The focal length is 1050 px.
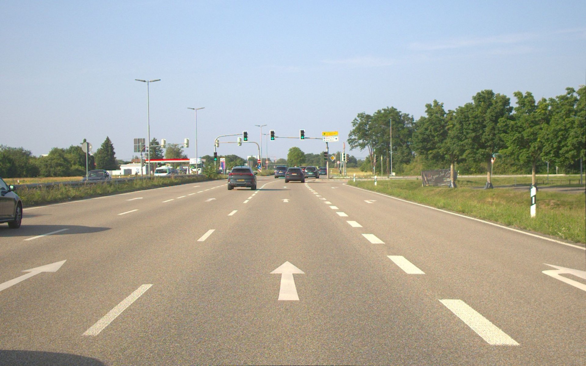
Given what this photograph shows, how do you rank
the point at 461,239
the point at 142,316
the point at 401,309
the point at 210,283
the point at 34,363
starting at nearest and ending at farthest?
1. the point at 34,363
2. the point at 142,316
3. the point at 401,309
4. the point at 210,283
5. the point at 461,239

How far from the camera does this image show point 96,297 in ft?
39.3

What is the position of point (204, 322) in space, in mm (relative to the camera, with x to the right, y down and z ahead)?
(-837, 1378, 10100)

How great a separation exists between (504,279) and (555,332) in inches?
178

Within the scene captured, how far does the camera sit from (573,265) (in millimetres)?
16277

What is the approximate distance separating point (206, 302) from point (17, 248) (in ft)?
27.1

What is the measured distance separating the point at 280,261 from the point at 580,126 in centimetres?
6000

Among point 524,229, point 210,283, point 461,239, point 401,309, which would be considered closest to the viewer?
point 401,309

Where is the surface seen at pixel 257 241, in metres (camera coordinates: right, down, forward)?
(-0.67, 1.23, 20.76)

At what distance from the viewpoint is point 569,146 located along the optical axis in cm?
7495

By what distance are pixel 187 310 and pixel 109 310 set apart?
0.80 m

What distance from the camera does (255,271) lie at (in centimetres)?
1484

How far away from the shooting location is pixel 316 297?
476 inches

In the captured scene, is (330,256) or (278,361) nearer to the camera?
(278,361)

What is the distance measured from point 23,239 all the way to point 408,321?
12576 mm

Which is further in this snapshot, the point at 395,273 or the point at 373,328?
the point at 395,273

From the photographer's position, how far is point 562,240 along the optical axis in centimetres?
2199

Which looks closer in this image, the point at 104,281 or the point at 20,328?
the point at 20,328

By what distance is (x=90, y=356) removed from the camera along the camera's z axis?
826 cm

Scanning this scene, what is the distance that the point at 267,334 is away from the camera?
30.8ft

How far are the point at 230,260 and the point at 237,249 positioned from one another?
7.16 ft

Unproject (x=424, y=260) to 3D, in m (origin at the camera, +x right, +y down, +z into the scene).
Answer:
(2.17, 1.32, 17.05)

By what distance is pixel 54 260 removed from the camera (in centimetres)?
1653
